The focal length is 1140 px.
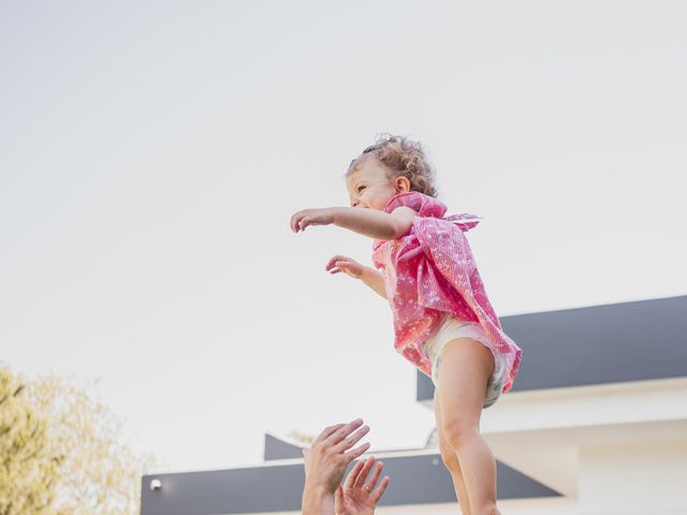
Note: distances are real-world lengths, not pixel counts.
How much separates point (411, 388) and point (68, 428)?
13724 millimetres

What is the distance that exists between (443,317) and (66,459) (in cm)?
1844

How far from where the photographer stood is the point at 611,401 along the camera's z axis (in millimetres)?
8492

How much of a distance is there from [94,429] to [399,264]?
757 inches

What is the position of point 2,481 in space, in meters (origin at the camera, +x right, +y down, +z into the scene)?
(-5.48, 3.60, 18.27)

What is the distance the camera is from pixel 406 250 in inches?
140

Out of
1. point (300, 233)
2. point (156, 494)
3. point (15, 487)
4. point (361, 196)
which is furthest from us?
point (15, 487)

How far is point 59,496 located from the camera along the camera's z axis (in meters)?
20.4

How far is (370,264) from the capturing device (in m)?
4.07

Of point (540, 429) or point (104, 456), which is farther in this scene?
point (104, 456)

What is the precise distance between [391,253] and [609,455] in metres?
6.43

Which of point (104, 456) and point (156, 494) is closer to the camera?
point (156, 494)

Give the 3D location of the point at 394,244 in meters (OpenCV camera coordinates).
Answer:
(0.16, -0.04, 3.67)

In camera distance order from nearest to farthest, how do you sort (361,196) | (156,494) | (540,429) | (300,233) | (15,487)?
(300,233)
(361,196)
(540,429)
(156,494)
(15,487)

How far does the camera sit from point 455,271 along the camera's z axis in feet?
11.4

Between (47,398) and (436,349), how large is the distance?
19.1m

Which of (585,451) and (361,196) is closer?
(361,196)

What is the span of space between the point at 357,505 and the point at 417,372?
19.4 feet

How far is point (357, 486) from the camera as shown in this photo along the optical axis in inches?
122

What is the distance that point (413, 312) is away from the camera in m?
3.53

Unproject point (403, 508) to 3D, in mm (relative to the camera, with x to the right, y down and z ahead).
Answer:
(645, 2715, 12312)

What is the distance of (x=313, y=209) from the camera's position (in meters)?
3.14

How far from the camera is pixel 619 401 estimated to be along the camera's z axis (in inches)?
333
